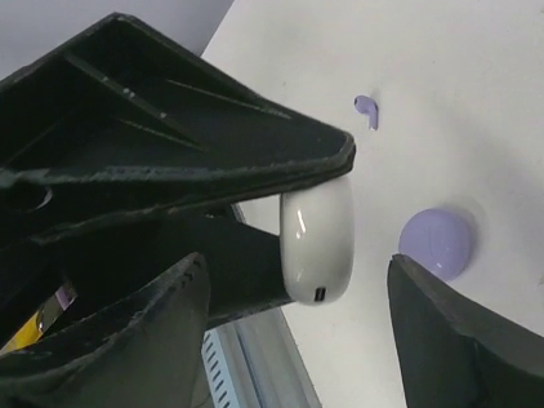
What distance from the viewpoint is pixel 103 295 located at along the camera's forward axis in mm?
173

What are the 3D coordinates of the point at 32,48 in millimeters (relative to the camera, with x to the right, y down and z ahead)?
(-337, -220, 725)

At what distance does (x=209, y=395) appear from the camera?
51.4cm

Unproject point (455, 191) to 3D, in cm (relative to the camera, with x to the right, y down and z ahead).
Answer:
(12.4, -0.8, 33.0)

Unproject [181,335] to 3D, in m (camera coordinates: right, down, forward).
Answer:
(-0.020, 0.029, 0.114)

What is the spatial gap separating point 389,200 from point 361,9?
194mm

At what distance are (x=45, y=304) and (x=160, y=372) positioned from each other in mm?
97

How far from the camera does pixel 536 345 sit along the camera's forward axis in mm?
79

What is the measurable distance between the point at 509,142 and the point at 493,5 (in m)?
0.106

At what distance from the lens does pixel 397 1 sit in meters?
0.419

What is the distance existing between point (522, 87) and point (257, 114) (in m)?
0.238

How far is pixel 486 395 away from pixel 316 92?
43.2 centimetres

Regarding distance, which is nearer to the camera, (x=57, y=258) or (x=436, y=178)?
(x=57, y=258)

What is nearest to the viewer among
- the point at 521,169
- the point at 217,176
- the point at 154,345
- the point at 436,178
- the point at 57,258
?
the point at 154,345

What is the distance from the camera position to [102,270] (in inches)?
7.10

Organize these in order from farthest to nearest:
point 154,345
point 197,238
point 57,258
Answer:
point 197,238 > point 57,258 > point 154,345

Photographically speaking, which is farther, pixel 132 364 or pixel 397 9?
pixel 397 9

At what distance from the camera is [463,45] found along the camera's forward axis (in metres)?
0.353

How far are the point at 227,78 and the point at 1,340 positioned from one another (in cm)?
10.5

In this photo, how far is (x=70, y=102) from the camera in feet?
0.456

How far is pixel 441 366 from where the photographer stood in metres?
0.091

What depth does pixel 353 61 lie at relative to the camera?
1.465 ft

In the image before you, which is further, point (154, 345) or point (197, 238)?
point (197, 238)
